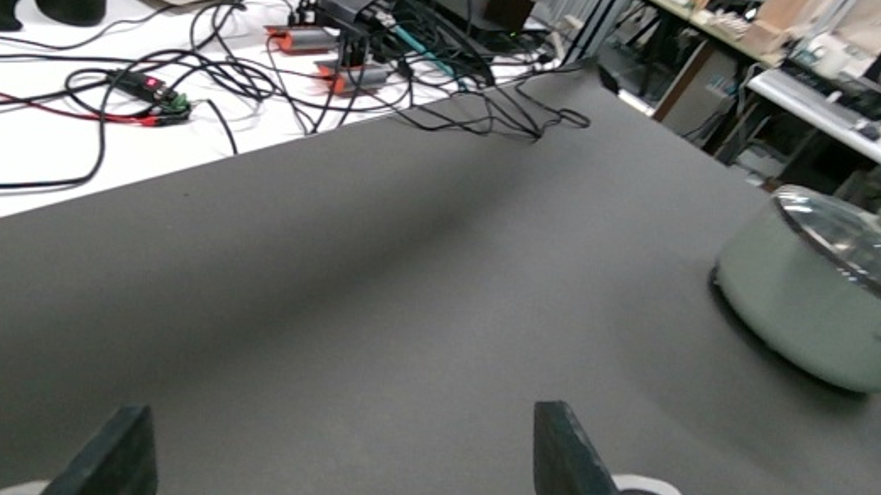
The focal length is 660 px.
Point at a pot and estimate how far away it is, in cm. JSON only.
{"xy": [824, 274], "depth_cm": 70.8}
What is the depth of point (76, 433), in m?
0.40
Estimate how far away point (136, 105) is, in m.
0.70
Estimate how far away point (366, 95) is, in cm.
92.1
